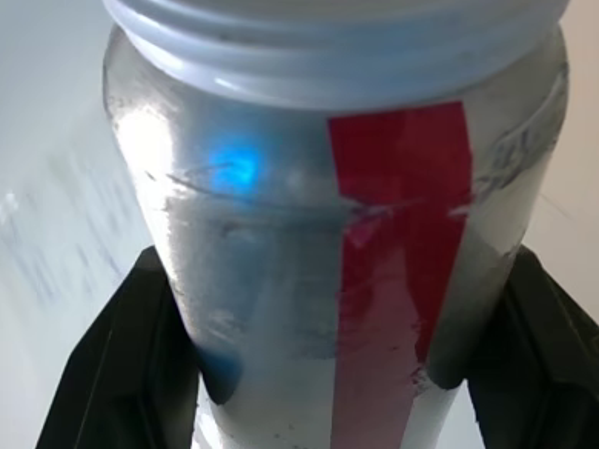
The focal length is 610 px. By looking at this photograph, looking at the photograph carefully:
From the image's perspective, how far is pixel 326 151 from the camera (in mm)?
56

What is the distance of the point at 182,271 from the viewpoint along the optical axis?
74 mm

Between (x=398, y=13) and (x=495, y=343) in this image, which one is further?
(x=495, y=343)

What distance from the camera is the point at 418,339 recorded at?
0.078 m

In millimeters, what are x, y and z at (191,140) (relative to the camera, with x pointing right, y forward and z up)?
(-11, 59, 8)

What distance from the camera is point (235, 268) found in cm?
6.6

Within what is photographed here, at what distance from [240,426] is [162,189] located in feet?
0.165

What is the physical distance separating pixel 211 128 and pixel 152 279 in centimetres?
4.6

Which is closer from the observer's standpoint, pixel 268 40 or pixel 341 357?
pixel 268 40

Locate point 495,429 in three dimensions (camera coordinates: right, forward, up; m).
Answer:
(0.030, 0.093, -0.031)

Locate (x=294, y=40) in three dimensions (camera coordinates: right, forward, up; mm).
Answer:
(0, 50, 15)

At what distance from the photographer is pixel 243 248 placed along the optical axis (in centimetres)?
6.4

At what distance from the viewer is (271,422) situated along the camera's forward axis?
0.302 ft

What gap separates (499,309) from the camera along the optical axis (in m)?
0.092

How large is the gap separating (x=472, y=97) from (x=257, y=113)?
20mm

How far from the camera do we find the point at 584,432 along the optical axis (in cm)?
7.7

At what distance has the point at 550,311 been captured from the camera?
0.088 meters

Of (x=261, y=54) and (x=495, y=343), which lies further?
(x=495, y=343)

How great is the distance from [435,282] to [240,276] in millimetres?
22
